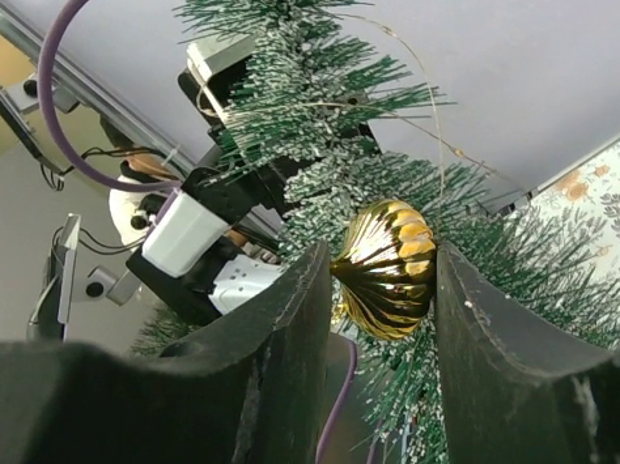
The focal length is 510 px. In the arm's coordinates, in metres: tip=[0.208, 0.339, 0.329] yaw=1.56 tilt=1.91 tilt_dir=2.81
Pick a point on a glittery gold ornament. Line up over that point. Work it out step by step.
Glittery gold ornament: pixel (385, 265)
Where the gripper would land: (379, 256)
Offset right in the picture ≈ 0.005 m
Offset up in the picture ≈ -0.016 m
Picture right, in the arm's axes = (cos(yaw), sin(yaw)) = (cos(1.56), sin(1.56)) = (0.011, 1.000)
Picture up, in the arm's axes = (-sin(yaw), cos(yaw)) = (-1.000, 0.011)
Move = offset right * picture right + offset up * picture up = 0.005 * (0.011, 1.000) + (-0.016) * (-1.000, 0.011) = (0.016, 0.005) m
New position = tip + move = (0.208, 0.339) + (0.016, 0.005) = (0.224, 0.344) m
Distance to move = sqrt(0.016^2 + 0.005^2) = 0.017 m
Lined up before moving (within 0.02 m)? 0.017 < 0.02, so yes
